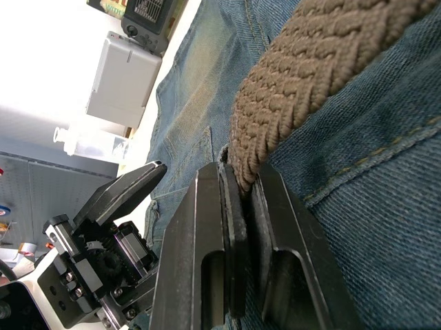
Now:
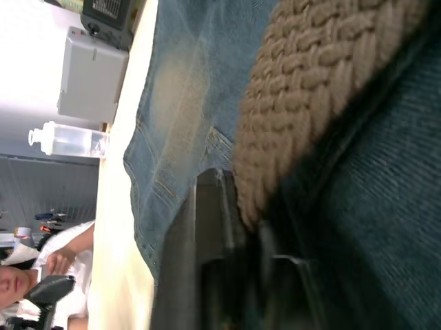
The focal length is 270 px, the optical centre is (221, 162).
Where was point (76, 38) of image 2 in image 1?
[114, 40]
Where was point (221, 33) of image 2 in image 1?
out of view
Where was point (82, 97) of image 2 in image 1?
[111, 98]
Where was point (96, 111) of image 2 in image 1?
[123, 113]
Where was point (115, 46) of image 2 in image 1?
[150, 51]
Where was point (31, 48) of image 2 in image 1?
[69, 53]
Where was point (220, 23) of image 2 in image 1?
out of view
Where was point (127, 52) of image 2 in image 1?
[160, 58]
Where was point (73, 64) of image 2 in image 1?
[108, 64]
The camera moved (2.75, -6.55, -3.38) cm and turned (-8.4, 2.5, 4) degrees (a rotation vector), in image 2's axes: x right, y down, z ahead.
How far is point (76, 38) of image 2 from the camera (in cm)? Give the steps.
In image 1: (114, 40)
Lens distortion: small
Without the rotation = (114, 40) rotated by (8.4, -2.5, -4) degrees = (80, -5)
Disparity in y = -5 - 38 = -43 px
Pixels from centre = -5 - 162 = -167 px
Depth = (focal length × move down - pixels from centre × move ahead) / disparity = (270 × (-6.55) - (-167) × (-3.38)) / (-43) = (-1768.5 - 564.46) / (-43) = -2332.96 / (-43) = 54.3 cm
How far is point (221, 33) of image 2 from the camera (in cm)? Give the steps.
In image 1: out of view, so can't triangulate
Depth ≈ 17.6 cm
